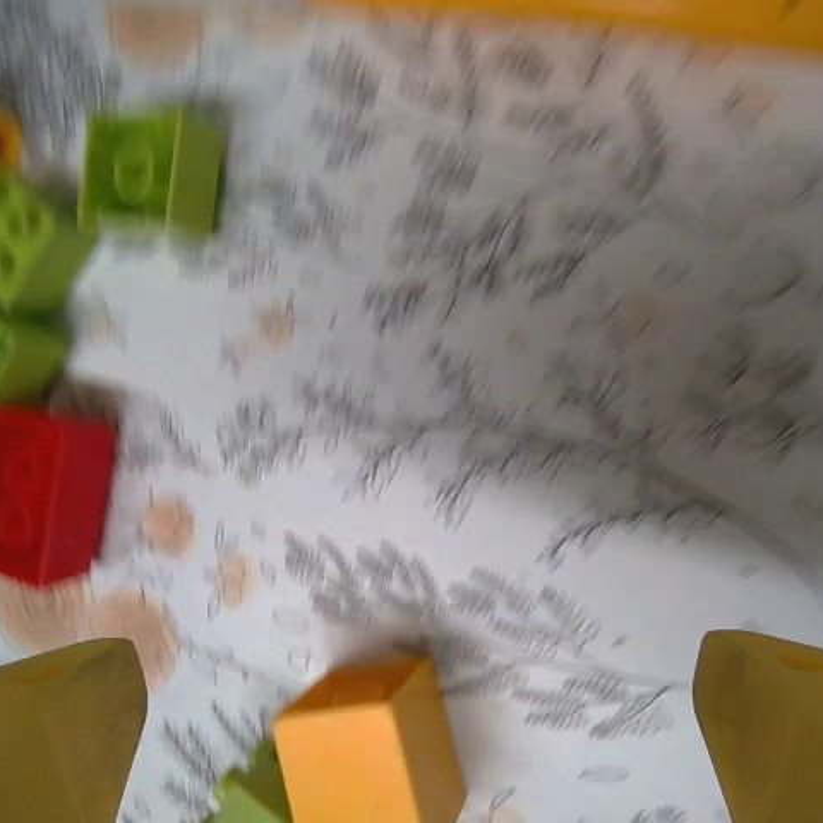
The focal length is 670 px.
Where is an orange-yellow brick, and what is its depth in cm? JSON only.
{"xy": [367, 741], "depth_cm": 14.9}
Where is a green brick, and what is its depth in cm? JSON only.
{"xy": [249, 792], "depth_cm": 16.2}
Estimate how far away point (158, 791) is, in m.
0.204
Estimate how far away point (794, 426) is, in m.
0.150
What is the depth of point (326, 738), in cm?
15.2
